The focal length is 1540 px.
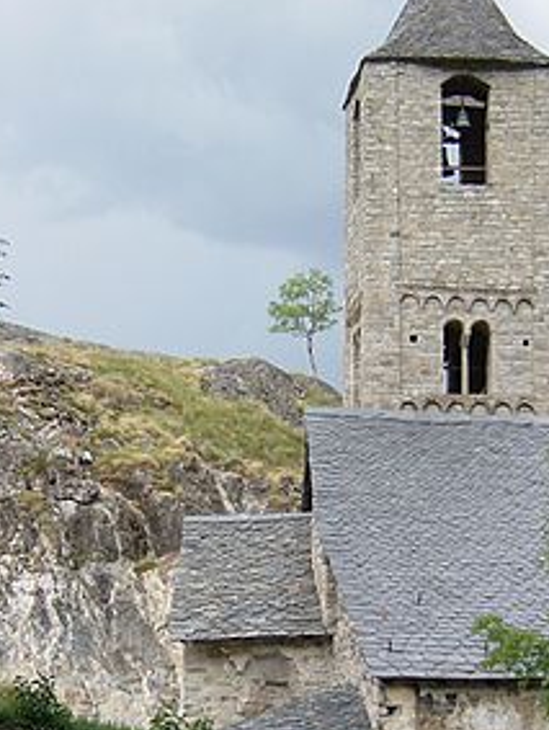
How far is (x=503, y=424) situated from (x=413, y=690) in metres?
8.50

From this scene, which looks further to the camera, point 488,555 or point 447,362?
point 447,362

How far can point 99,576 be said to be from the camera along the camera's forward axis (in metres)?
34.3

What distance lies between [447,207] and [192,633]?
49.2 feet

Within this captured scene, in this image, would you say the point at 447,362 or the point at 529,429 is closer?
the point at 529,429

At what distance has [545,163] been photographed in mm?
36701

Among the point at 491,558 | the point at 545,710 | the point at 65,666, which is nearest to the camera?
the point at 545,710

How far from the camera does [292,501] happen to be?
132ft

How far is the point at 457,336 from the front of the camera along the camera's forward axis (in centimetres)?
3613

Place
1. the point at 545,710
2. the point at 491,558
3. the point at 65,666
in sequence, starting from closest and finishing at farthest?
1. the point at 545,710
2. the point at 491,558
3. the point at 65,666

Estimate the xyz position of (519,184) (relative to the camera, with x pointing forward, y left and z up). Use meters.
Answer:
(36.70, -5.72, 4.19)

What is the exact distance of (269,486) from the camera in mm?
40267

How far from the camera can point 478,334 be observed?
119 ft

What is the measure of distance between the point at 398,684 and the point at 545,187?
1820 centimetres

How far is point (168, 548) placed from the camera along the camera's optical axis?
36200mm

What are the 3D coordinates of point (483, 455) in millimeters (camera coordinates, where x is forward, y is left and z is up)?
(27734, -3749, -1626)

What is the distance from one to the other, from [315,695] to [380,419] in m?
6.58

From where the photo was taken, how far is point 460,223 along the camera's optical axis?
36264 mm

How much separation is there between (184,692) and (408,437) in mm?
6414

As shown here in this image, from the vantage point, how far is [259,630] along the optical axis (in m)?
24.9

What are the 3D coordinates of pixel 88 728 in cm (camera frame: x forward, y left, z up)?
(1908, 234, -458)

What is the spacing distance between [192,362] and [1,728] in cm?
3326

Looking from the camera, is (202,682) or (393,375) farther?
(393,375)
